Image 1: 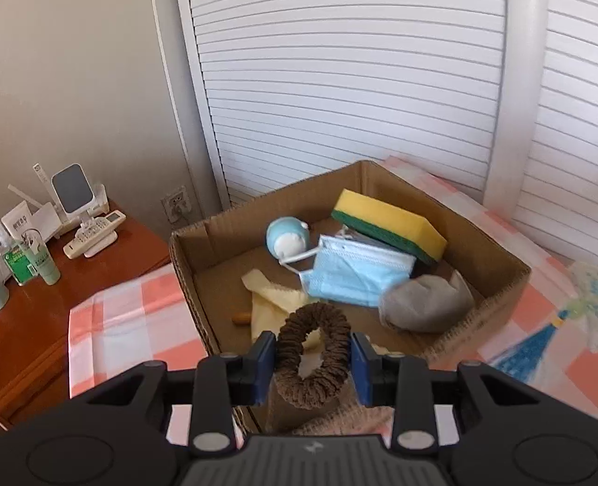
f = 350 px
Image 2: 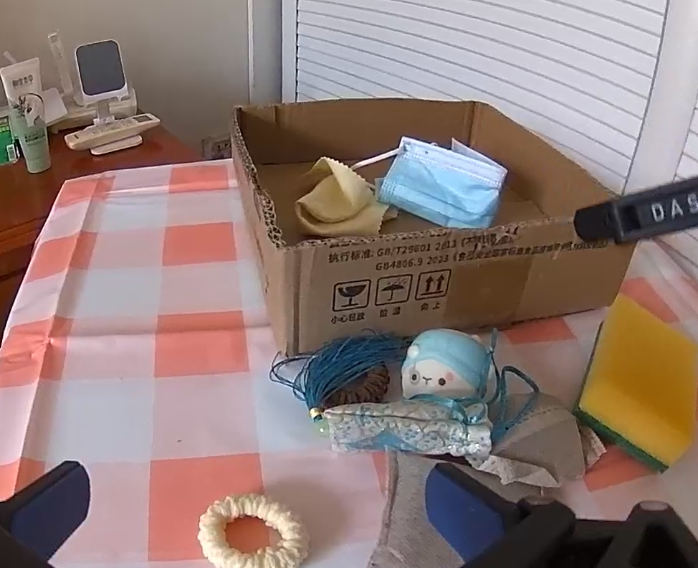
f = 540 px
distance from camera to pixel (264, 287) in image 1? approximately 0.325 m
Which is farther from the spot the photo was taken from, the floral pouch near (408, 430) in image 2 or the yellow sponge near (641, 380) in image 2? the yellow sponge
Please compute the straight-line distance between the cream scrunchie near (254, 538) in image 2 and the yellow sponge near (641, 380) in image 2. approximately 0.221 m
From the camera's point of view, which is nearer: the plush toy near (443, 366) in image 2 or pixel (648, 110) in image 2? the plush toy near (443, 366) in image 2
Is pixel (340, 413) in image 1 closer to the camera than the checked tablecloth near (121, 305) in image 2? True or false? true
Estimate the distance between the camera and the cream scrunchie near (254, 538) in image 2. approximately 0.213 m
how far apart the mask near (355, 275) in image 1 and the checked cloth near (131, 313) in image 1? approximately 0.256 m
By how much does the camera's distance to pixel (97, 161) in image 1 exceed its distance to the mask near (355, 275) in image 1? approximately 0.449 m
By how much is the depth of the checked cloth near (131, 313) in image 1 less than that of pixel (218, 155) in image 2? 0.736 m
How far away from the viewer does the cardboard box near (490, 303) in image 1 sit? approximately 0.221 m
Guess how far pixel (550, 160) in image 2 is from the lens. approximately 0.421 m
